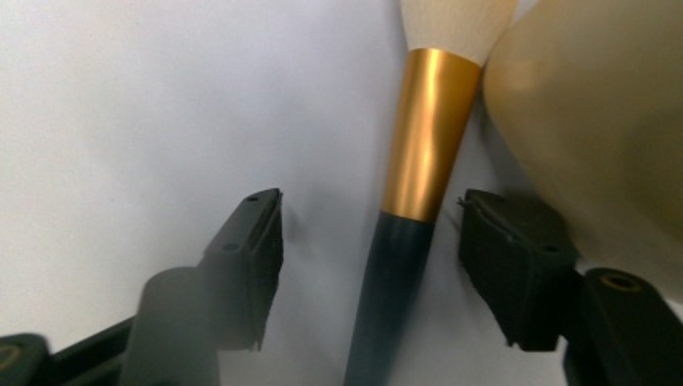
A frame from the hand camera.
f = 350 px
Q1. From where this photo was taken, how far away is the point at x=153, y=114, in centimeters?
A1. I'd estimate 11.3 centimeters.

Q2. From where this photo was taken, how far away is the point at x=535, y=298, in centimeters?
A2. I'd estimate 6.7 centimeters.

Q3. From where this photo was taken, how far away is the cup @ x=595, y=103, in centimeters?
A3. I'd estimate 6.2 centimeters.

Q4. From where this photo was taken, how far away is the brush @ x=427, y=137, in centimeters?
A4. I'd estimate 9.6 centimeters.

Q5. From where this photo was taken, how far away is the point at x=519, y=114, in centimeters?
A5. I'd estimate 8.9 centimeters.

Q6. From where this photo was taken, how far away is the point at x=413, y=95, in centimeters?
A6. I'd estimate 9.8 centimeters.

